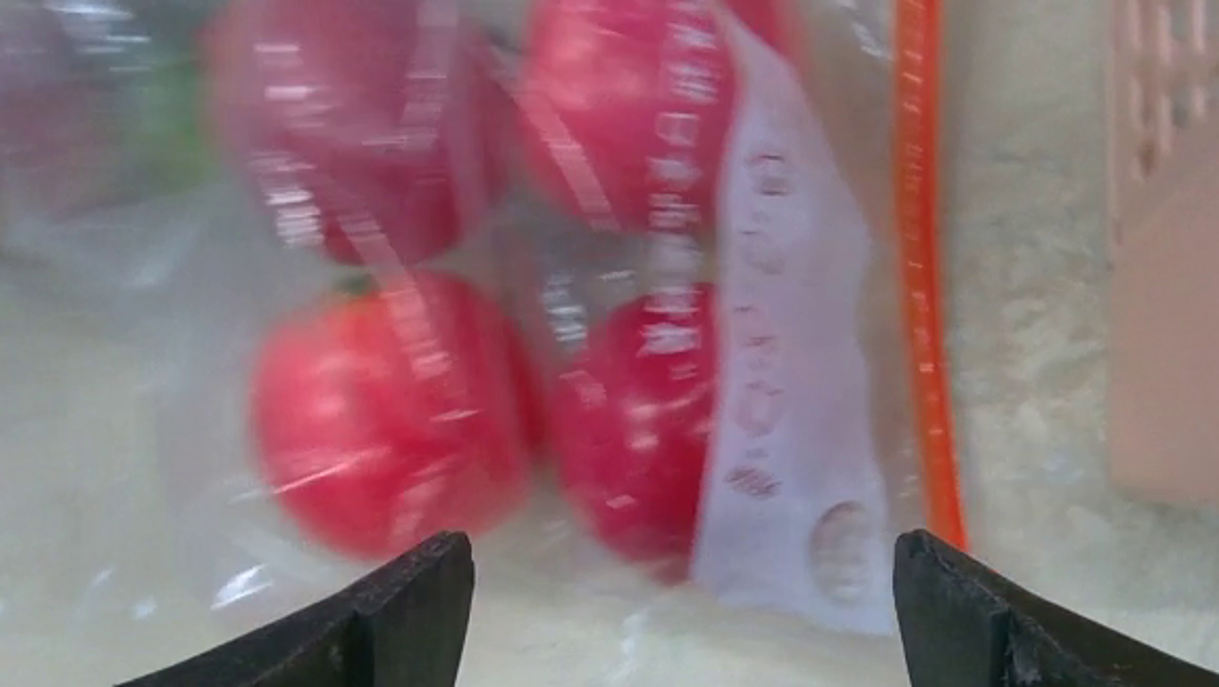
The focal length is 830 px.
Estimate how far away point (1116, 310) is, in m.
0.22
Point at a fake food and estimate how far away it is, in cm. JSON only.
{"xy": [390, 411], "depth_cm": 20.2}
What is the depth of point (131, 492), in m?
0.30
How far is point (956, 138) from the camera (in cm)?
24.0
